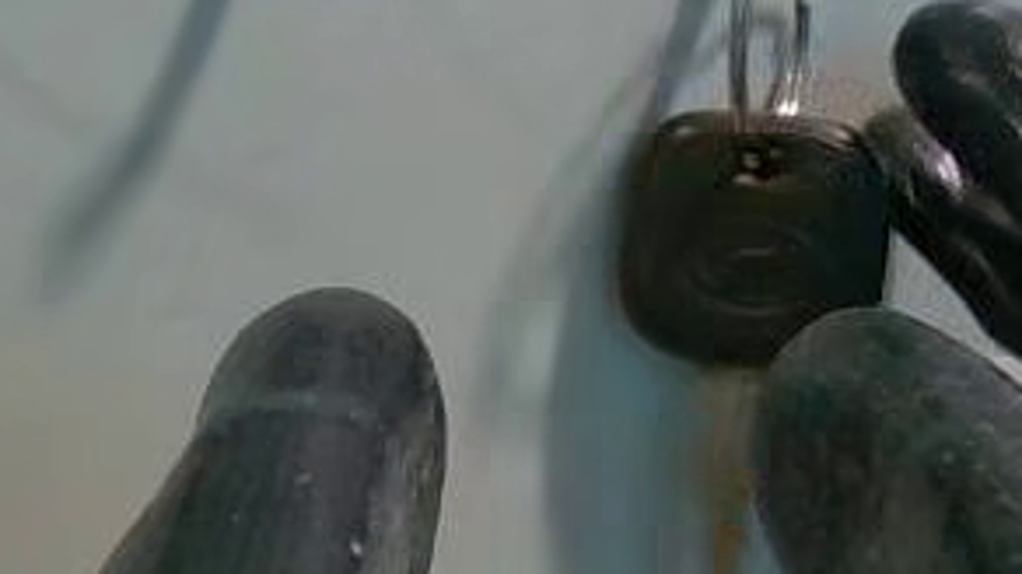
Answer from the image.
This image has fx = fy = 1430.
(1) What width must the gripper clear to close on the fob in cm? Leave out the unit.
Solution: 3.4
